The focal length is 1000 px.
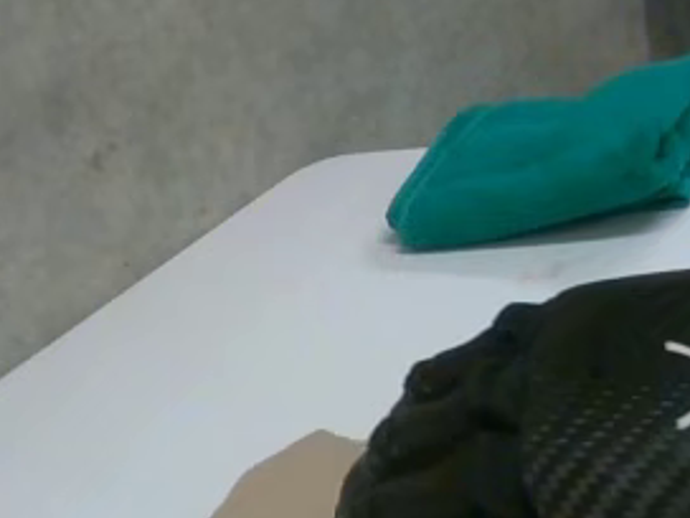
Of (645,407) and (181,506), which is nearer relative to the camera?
(645,407)

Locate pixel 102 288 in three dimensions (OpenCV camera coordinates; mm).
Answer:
(-196, 22, 821)

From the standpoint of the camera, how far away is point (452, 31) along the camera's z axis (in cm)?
120.4

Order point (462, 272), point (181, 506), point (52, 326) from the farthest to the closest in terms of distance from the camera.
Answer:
point (52, 326) → point (462, 272) → point (181, 506)

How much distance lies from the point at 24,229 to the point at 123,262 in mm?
96

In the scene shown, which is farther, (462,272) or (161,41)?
(161,41)

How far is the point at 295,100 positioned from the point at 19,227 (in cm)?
33.3

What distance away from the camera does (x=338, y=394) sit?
55.0 centimetres

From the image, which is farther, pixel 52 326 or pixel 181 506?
pixel 52 326

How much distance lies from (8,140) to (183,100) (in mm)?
177

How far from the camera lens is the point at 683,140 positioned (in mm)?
593

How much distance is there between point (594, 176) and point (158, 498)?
0.308 m

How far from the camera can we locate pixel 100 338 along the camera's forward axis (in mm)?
748

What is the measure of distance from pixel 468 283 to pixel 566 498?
0.421 m

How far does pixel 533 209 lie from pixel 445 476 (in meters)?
0.404

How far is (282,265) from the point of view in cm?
75.9

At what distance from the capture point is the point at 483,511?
22.6 centimetres

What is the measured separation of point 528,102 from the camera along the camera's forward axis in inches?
29.34

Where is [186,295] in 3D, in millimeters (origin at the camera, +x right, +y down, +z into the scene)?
(-120, 27, 769)

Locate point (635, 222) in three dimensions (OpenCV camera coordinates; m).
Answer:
(0.181, -0.023, 0.615)

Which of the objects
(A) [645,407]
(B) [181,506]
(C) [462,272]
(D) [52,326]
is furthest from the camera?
(D) [52,326]

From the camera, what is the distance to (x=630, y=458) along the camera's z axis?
0.200m

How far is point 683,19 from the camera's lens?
178.5 cm
